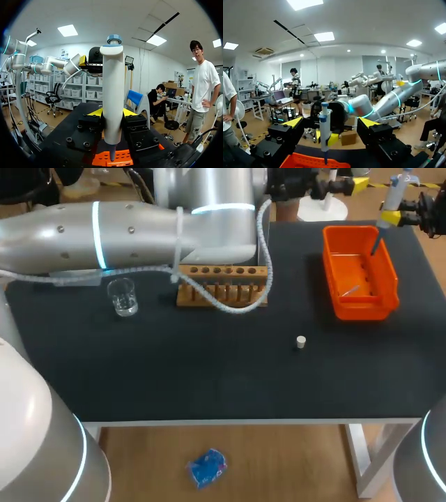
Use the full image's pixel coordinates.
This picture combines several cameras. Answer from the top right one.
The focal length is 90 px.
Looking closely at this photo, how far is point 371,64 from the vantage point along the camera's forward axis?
487.5 cm

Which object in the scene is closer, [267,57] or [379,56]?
[267,57]

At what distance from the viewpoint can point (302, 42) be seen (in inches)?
116.57

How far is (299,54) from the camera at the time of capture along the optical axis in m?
4.073

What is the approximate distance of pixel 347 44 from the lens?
3358 mm

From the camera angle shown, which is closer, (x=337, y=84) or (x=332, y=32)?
(x=332, y=32)

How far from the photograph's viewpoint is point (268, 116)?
241.3 cm

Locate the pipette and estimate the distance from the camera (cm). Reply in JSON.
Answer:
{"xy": [324, 127], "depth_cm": 19.8}

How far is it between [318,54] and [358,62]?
2.225 m

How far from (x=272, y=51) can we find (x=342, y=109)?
13.655 ft

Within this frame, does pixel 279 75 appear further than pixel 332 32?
Yes

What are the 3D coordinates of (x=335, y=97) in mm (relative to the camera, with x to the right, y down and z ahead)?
(21, 319, 2070)

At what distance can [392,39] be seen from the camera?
2.662 meters

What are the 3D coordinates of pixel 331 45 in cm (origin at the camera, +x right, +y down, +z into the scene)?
(-8.9, -153.5, 342.1)

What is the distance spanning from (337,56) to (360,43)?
1839 mm

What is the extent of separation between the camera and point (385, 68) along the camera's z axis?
4.672m

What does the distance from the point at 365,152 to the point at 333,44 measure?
3.621m

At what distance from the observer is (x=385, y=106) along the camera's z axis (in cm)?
40.3
